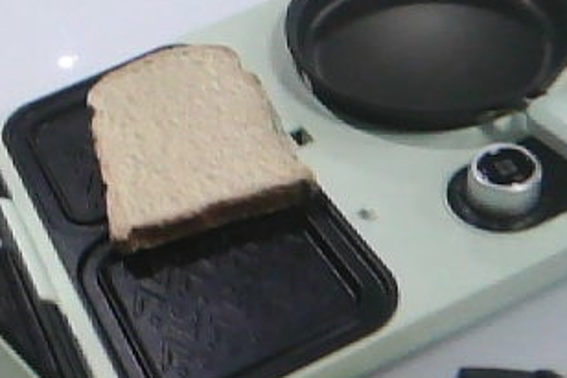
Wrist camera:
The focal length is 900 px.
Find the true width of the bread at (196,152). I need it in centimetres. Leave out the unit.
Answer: 9.7
